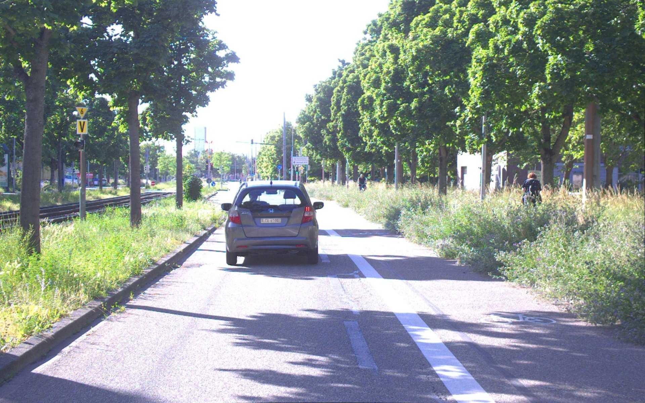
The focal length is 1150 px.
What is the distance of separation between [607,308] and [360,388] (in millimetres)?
3763

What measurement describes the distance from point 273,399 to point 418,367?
1825 millimetres

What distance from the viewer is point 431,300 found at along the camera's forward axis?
48.2 ft

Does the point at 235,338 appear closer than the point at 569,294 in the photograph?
Yes

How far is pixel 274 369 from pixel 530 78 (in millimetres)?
20701

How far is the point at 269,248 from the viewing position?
64.4 feet

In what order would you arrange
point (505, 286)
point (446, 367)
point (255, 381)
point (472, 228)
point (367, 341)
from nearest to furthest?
point (255, 381), point (446, 367), point (367, 341), point (505, 286), point (472, 228)

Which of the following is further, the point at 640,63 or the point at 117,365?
the point at 640,63

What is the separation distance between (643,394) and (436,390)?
4.86 feet

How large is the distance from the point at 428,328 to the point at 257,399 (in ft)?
13.6

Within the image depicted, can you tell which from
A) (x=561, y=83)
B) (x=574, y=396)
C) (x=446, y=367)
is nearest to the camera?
(x=574, y=396)

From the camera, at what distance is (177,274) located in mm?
18892

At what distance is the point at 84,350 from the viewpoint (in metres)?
10.5

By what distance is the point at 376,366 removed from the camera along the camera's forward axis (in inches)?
382

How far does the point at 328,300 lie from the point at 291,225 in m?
5.03

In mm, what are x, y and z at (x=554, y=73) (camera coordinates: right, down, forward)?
(5556, -2934, 27324)

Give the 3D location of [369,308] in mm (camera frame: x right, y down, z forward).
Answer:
(594, 1335, 13907)

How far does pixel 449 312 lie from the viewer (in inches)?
527

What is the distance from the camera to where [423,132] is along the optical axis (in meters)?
61.4

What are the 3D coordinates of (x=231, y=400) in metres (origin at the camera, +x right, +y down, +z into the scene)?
(-0.62, 1.41, 8.07)

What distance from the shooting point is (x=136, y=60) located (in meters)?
24.2

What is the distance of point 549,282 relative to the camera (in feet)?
48.6

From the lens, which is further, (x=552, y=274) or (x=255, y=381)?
(x=552, y=274)
